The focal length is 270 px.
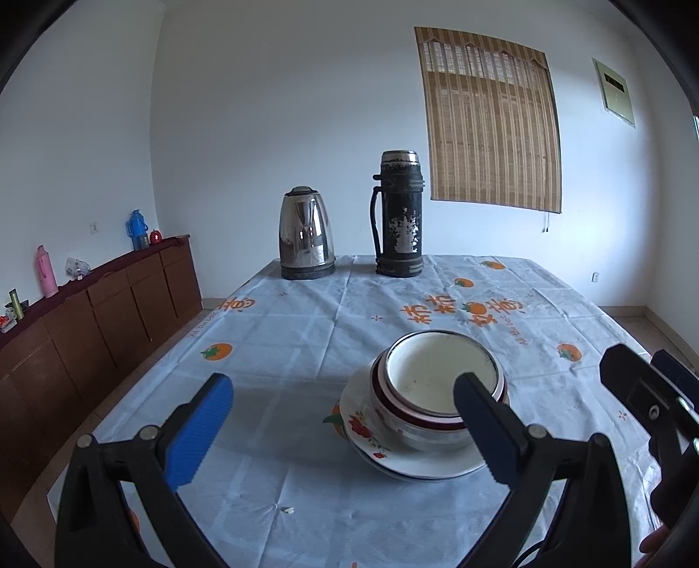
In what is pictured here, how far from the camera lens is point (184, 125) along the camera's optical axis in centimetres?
177.9

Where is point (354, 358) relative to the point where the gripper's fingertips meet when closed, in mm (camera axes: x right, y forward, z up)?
(19, 259, -54)

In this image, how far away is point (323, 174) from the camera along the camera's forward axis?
183.0 centimetres

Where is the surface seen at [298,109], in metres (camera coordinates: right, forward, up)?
(-0.329, 1.639, 1.442)

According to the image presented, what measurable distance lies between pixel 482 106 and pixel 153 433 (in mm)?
2325

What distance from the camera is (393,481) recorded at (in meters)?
0.203

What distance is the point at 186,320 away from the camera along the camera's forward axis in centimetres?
226.6

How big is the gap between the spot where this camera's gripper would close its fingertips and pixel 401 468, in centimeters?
12.2

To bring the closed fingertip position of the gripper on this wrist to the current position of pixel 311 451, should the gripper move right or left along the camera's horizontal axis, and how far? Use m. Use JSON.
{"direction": "left", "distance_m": 0.030}

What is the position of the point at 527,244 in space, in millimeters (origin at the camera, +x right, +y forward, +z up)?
(1511, 1756, 442)

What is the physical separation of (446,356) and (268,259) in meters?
2.099

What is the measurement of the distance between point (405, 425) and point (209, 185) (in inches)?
96.00

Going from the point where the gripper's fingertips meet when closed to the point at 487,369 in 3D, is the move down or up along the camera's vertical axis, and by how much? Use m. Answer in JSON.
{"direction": "down", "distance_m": 0.031}

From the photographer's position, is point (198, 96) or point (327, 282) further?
point (198, 96)

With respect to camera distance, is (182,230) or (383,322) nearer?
(383,322)

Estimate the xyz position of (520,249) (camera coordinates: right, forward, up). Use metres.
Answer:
(1.454, 1.785, 0.402)

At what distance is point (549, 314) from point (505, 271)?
0.950ft

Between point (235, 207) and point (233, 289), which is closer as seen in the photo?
point (235, 207)

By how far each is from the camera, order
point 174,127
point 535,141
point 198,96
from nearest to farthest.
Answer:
point 535,141, point 198,96, point 174,127

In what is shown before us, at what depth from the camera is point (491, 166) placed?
161.1 cm

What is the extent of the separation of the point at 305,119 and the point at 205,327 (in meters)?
1.833

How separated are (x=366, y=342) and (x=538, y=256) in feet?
7.000

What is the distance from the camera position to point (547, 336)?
0.383m

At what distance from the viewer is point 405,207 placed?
625 mm

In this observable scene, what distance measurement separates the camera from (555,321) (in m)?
0.423

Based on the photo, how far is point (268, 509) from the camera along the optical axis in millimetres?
178

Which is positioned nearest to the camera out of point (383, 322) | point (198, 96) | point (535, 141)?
point (383, 322)
